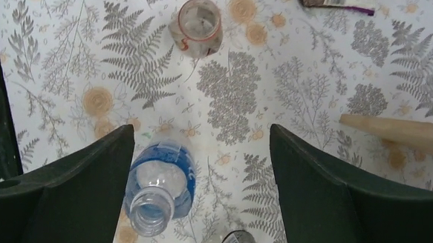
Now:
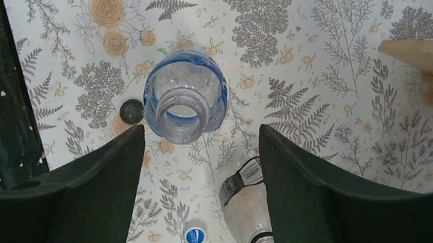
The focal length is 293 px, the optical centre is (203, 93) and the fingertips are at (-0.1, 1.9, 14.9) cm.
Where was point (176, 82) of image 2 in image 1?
[147, 179]
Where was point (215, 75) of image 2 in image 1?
[181, 170]
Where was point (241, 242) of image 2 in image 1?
out of view
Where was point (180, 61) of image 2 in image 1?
[152, 159]
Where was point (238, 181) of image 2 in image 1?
out of view
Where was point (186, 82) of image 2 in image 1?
[156, 179]
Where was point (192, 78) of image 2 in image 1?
[161, 175]
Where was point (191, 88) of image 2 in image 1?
[158, 186]
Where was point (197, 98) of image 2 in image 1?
[163, 195]
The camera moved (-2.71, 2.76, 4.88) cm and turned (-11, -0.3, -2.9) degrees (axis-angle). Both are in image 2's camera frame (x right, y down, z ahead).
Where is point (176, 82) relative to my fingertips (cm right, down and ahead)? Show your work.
In image 1: (147, 179)
Lens distortion: small
With the camera's turn undone = (147, 179) rotated by (11, 0.3, 2.9) degrees = (148, 118)
Shift in y = 118 - 82 = 36 px
Pixels from centre = 118 - 93 = 25 px
Depth = (focal length * move down - pixels from centre * move ahead) / shift = (293 * 2.76 - 25 * 4.88) / 36 = (808.68 - 122) / 36 = 686.68 / 36 = 19.1 cm
Right of the camera = (x - centre x) * depth / focal length = (176 - 203) * 19.1 / 293 = -1.8 cm
Down from the camera = (y - centre y) * depth / focal length = (82 - 93) * 19.1 / 293 = -0.7 cm
Offset = (right, down, depth) - fingertips = (-1.8, -0.7, 19.1) - (-0.1, 1.9, 14.9) = (-1.7, -2.6, 4.2) cm
Is that point where the fingertips would close? no
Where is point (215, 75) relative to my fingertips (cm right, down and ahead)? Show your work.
In image 1: (181, 170)
Lens distortion: small
With the camera's turn undone = (181, 170) rotated by (11, 0.3, 2.9) degrees = (181, 111)
Shift in y = 111 - 75 = 36 px
Pixels from centre = 111 - 93 = 18 px
Depth = (focal length * move down - pixels from centre * move ahead) / shift = (293 * 2.76 - 18 * 4.88) / 36 = (808.68 - 87.84) / 36 = 720.84 / 36 = 20.0 cm
Right of the camera = (x - centre x) * depth / focal length = (215 - 203) * 20.0 / 293 = 0.8 cm
Down from the camera = (y - centre y) * depth / focal length = (75 - 93) * 20.0 / 293 = -1.2 cm
Offset = (right, down, depth) - fingertips = (0.8, -1.2, 20.0) - (-0.1, 1.9, 14.9) = (0.9, -3.1, 5.1) cm
Is that point where the fingertips would close? no
